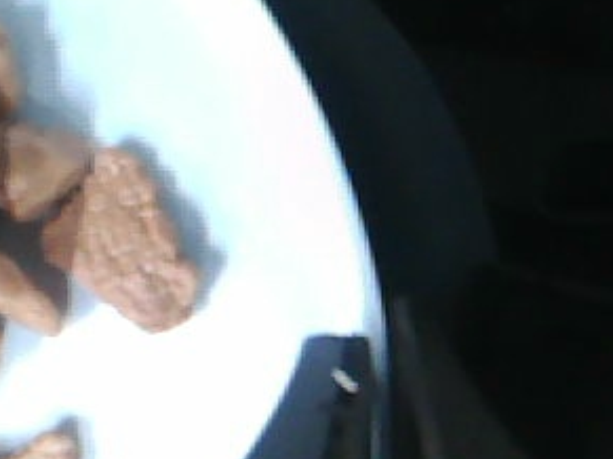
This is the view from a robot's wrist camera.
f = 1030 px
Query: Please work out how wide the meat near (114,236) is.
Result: 1.5 cm
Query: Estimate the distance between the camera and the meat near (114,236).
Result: 13.9 cm
